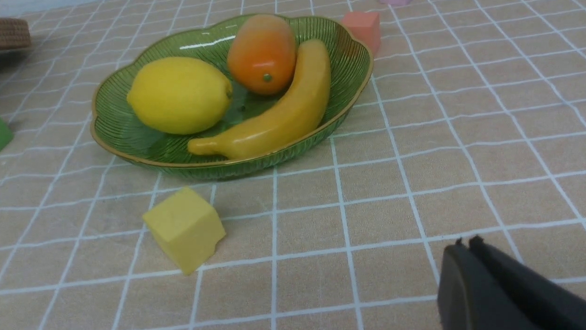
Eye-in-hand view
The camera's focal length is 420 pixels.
- How far does the spot at (483,116) lie from the point of view of this shot?
- 34.4 cm.
- Tell me which of the spot at (11,18) and the spot at (440,108) sits nearer to the lens.
- The spot at (440,108).
- Compare the depth of the spot at (32,236) and the spot at (292,71); which is closer to the camera?
- The spot at (32,236).
- Is the spot at (41,165) at less than 60 cm from the camera? Answer yes or no.
- Yes.
- Estimate the distance that separates the spot at (147,154) and the spot at (292,71).
- 14.5 cm.
- need distance the spot at (440,108) to the spot at (41,165)
- 35.8 cm.
- What's the camera's distance to the spot at (147,154)?
- 36.6 cm.
